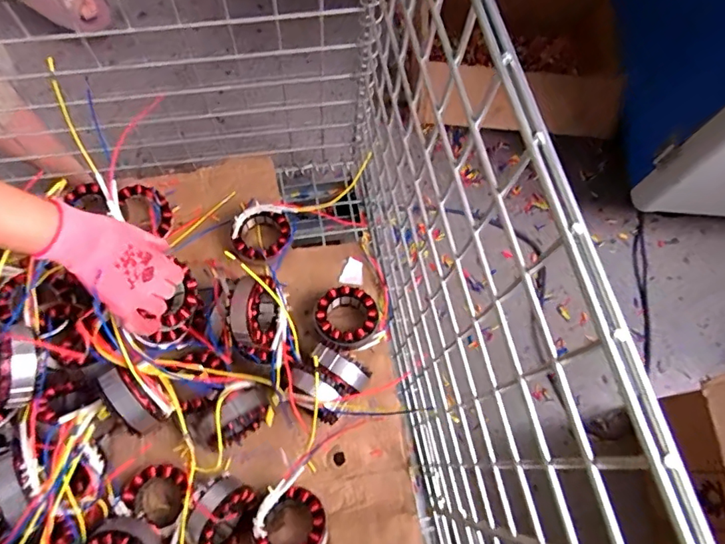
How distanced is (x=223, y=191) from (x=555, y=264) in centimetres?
58.9

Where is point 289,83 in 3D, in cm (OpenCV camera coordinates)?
(-9.3, -24.0, 64.5)

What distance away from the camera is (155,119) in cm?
65.6

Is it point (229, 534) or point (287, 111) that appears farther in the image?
point (287, 111)

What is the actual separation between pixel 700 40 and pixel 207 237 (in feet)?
2.876

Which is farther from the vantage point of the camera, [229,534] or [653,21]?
[653,21]

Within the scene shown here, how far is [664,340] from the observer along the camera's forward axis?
875 mm

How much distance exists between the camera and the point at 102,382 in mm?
541

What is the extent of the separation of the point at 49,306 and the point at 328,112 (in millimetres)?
441

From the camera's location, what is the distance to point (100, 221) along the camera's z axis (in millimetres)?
491

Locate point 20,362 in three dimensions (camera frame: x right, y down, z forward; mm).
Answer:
(-358, 95, 532)

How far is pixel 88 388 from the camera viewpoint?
24.43 inches

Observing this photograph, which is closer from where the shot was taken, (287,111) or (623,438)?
(287,111)

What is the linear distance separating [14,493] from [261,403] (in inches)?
10.08

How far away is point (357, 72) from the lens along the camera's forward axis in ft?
2.094

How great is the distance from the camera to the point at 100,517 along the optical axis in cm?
58.2

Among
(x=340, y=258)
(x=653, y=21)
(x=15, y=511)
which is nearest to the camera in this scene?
(x=15, y=511)

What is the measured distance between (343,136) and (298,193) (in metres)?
0.131

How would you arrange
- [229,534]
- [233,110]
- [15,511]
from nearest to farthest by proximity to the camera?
[15,511]
[229,534]
[233,110]

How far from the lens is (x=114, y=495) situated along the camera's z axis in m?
0.596

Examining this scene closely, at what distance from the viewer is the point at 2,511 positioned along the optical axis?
49.6 cm

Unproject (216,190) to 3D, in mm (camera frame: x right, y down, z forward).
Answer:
(-224, -125, 778)

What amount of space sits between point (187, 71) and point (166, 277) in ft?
0.809
